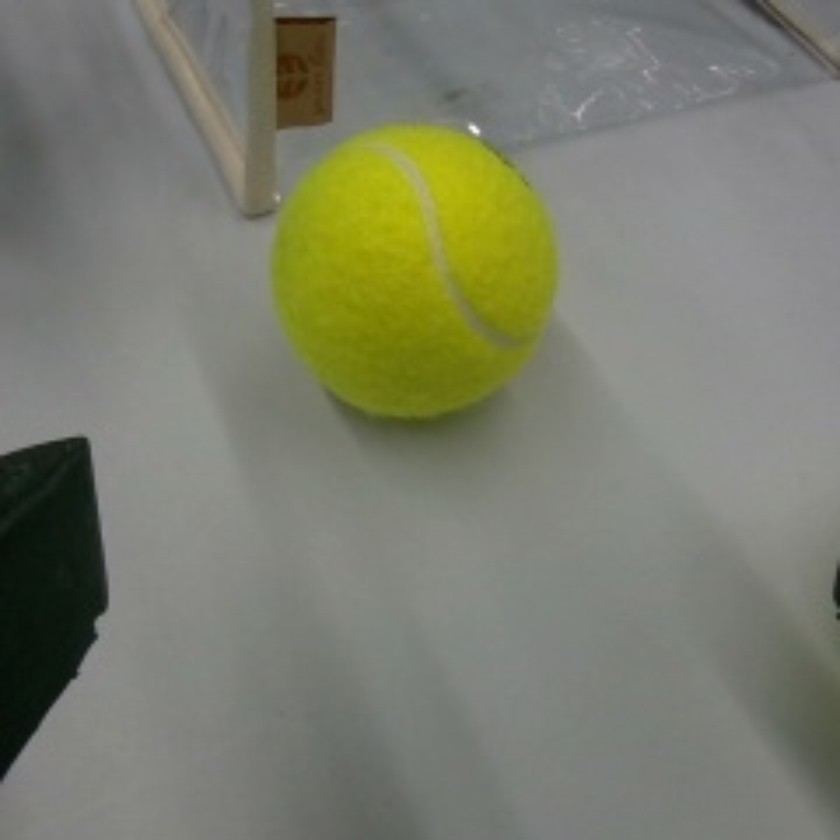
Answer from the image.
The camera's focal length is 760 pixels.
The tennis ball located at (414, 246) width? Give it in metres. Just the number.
0.061

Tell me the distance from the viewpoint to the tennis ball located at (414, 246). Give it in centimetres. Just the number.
15.0

